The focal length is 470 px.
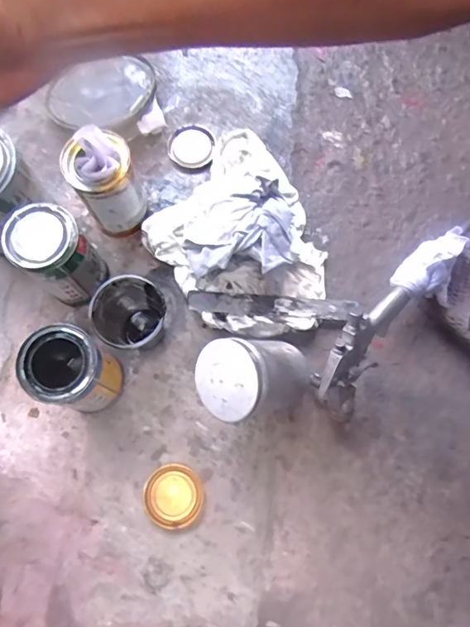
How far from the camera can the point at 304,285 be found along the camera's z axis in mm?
580

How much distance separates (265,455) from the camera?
544 millimetres

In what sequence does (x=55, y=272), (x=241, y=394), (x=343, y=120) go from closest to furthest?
(x=241, y=394) < (x=55, y=272) < (x=343, y=120)

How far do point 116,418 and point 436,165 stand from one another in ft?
1.75

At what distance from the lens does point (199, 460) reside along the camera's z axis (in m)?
0.54

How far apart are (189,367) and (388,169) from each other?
38.0 cm

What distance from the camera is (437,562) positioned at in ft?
1.73

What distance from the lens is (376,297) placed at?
600mm

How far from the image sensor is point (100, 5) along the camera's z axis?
21.6 cm

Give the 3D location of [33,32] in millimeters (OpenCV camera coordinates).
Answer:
(-93, -130, 215)

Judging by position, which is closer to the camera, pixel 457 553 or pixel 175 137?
pixel 457 553

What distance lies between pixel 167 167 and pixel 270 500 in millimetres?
439

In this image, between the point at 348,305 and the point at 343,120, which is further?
the point at 343,120

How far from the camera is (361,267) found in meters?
0.61

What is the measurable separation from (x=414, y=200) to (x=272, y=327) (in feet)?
0.89

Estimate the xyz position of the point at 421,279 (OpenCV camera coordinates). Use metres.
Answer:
(0.212, -0.038, 0.535)

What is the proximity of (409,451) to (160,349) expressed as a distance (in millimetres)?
318

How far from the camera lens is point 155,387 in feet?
1.84

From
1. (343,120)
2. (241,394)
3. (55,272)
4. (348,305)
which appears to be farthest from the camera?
(343,120)

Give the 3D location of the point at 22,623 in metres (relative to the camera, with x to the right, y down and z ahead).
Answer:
(-0.226, 0.330, 0.510)

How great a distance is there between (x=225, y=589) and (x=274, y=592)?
5.3cm

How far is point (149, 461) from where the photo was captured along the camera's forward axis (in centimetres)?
53.7

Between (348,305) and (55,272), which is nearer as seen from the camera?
(55,272)
